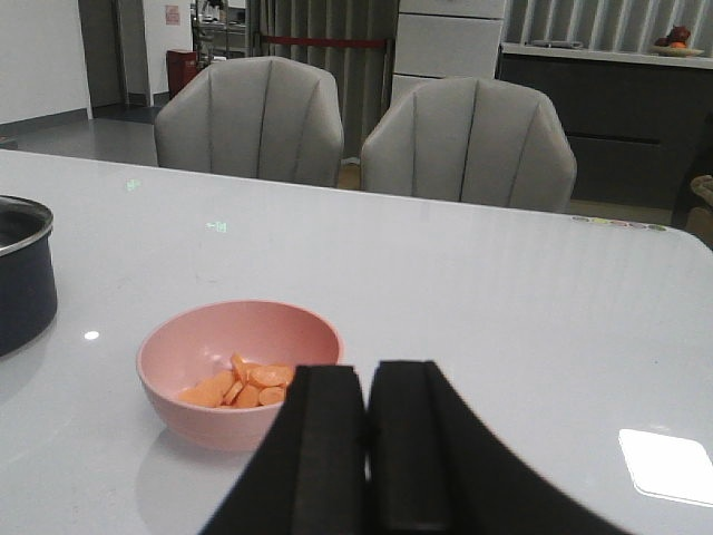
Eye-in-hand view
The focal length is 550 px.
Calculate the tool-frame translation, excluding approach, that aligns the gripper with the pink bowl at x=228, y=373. left by 0.098 meters; down by 0.157 meters
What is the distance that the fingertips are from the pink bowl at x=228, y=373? 0.315 meters
